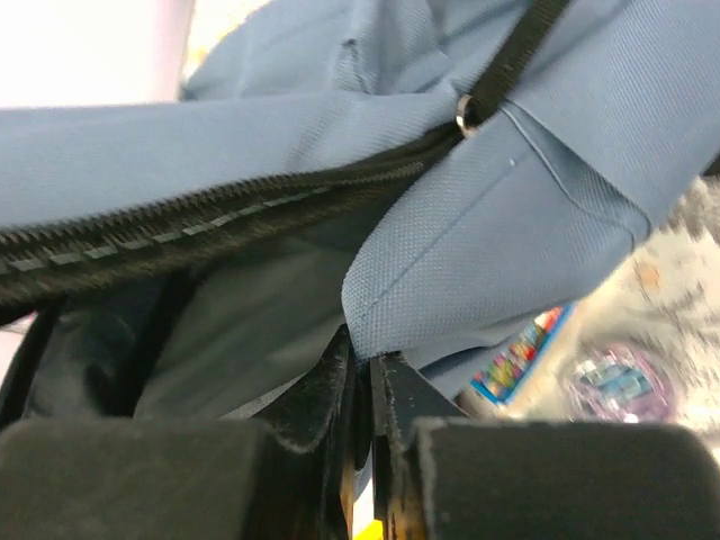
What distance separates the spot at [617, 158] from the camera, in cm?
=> approximately 13.5 centimetres
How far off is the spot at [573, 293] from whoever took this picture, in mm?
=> approximately 141 millimetres
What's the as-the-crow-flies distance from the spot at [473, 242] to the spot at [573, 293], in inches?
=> approximately 1.5 inches
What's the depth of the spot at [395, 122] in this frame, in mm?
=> approximately 137 millimetres
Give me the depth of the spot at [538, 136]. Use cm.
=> approximately 13.7 centimetres
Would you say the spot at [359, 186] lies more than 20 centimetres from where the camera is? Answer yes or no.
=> no
